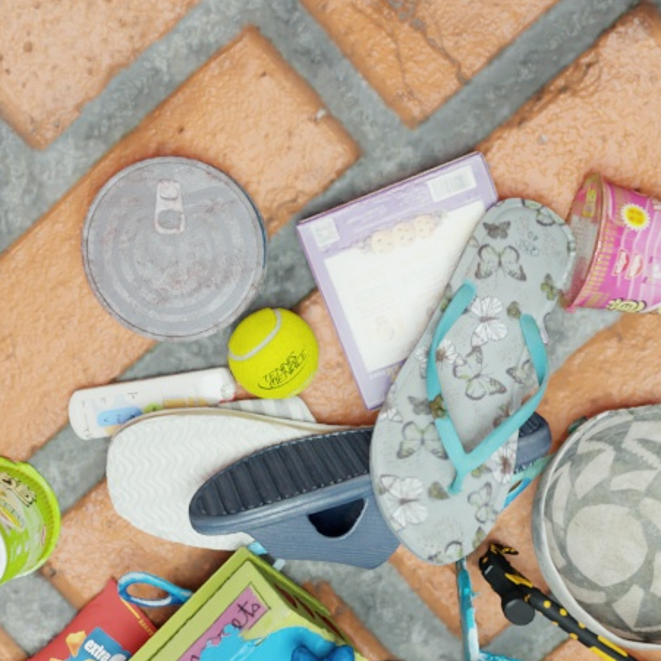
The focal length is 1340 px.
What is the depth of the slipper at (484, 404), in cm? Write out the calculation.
Edge pixels: (562, 218), (401, 543)
True size across the line of sight ≈ 24.1 cm
Apparent size = √((562 − 401)² + (543 − 218)²) = 363 px
Distance = focal length × true size / apparent size = 1340 × 24.1 / 363 = 89.0 cm
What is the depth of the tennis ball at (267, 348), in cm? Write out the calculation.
Edge pixels: (227, 354), (319, 354)
True size across the line of sight ≈ 6.7 cm
Apparent size = 319 − 227 = 92 px
Distance = focal length × true size / apparent size = 1340 × 6.7 / 92 = 97.6 cm
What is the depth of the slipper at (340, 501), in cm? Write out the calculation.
Edge pixels: (198, 488), (541, 463)
True size across the line of sight ≈ 24.3 cm
Apparent size = √((541 − 198)² + (488 − 463)²) = 344 px
Distance = focal length × true size / apparent size = 1340 × 24.3 / 344 = 94.7 cm
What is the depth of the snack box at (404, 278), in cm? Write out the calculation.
Edge pixels: (307, 217), (381, 405)
True size across the line of sight ≈ 14.6 cm
Apparent size = √((381 − 307)² + (405 − 217)²) = 202 px
Distance = focal length × true size / apparent size = 1340 × 14.6 / 202 = 96.9 cm
